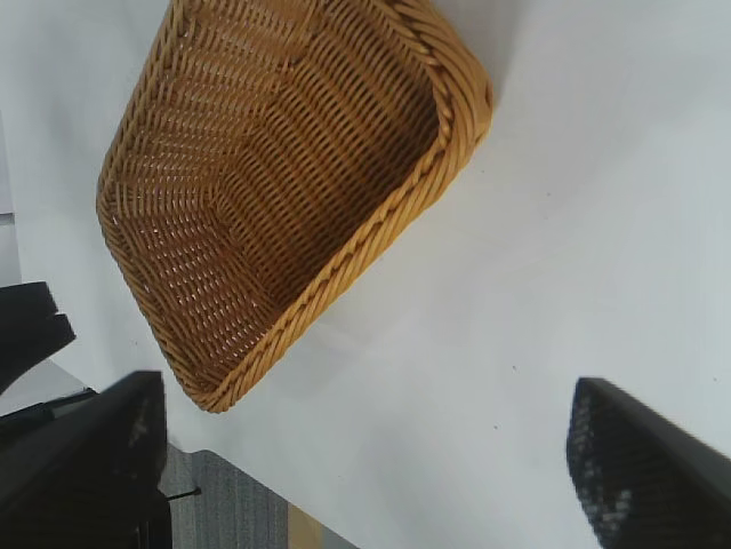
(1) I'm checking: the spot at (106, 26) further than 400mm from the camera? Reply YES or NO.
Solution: YES
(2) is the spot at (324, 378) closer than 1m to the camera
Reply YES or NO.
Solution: YES
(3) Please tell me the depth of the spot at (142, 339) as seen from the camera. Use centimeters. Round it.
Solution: around 58cm
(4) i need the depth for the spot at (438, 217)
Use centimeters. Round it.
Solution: around 32cm
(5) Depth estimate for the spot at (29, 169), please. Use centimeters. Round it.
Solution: around 66cm
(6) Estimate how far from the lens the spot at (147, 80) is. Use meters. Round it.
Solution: around 0.33m
